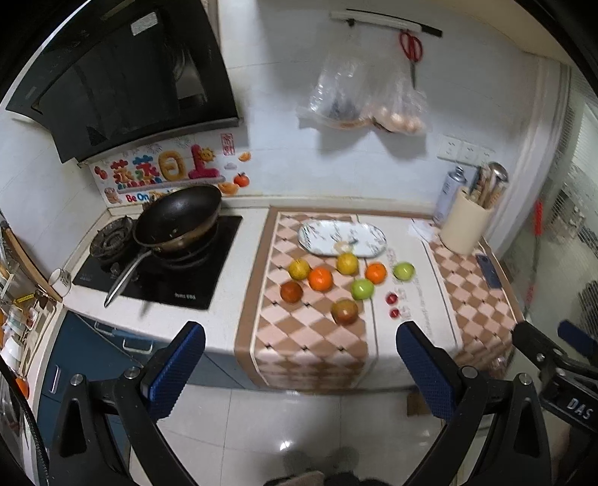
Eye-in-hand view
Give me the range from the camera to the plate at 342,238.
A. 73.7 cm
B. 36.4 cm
A.
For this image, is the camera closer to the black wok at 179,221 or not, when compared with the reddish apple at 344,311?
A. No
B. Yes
A.
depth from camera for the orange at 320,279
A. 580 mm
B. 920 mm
A.
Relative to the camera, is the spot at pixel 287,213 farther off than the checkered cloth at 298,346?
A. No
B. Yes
B.
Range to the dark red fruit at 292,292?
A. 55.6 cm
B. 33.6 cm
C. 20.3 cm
A.
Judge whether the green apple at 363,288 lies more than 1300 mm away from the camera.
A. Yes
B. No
B.
